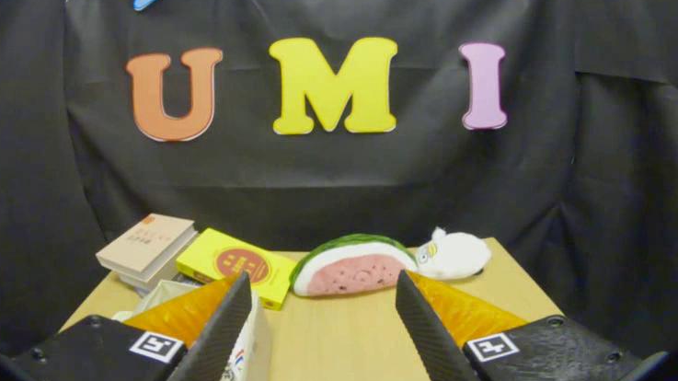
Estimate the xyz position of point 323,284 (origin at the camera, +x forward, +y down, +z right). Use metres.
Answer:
(0.596, 0.230, -0.031)

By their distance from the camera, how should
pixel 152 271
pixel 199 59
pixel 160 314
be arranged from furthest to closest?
pixel 199 59
pixel 152 271
pixel 160 314

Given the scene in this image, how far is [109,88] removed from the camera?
0.678 m

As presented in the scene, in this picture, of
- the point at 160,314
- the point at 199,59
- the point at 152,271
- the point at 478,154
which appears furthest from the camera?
the point at 478,154

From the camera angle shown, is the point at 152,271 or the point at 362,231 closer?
the point at 152,271

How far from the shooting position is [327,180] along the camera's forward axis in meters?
0.829

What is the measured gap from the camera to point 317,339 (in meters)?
0.506

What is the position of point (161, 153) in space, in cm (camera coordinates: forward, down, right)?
(77.5, -11.0, -53.6)

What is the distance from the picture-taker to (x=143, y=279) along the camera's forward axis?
50.0 cm

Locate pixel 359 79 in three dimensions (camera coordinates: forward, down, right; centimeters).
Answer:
(73.2, -33.3, 5.5)

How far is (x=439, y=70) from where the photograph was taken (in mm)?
725

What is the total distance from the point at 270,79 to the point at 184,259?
0.557m

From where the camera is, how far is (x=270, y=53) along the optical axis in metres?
0.689

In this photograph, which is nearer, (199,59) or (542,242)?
(199,59)

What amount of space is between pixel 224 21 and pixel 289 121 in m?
0.381

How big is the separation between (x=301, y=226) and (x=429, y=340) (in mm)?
791

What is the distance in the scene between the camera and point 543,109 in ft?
2.456

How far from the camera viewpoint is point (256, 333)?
15.25 inches

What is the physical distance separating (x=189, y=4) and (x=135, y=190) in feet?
2.268

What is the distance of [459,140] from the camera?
79.8cm

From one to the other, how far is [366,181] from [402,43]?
1.488ft

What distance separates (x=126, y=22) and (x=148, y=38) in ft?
0.440
